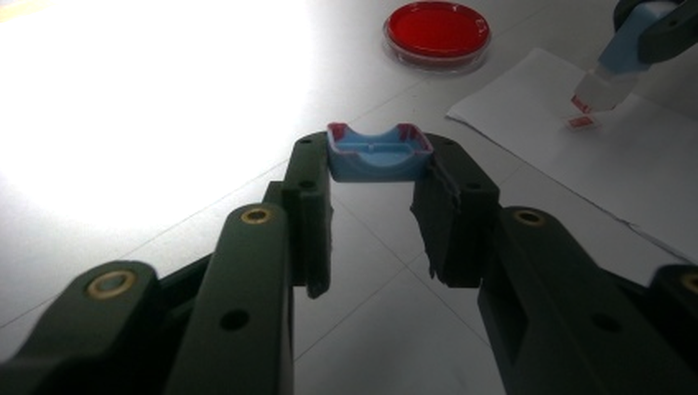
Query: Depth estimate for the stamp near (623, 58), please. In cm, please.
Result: It's 17.8 cm away.
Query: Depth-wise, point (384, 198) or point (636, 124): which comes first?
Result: That would be point (384, 198).
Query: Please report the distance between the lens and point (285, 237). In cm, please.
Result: The depth is 7.2 cm.
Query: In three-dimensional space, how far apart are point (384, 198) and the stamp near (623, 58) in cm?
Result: It comes to 13.9 cm.
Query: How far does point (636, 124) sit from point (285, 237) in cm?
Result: Roughly 24.9 cm in a straight line.
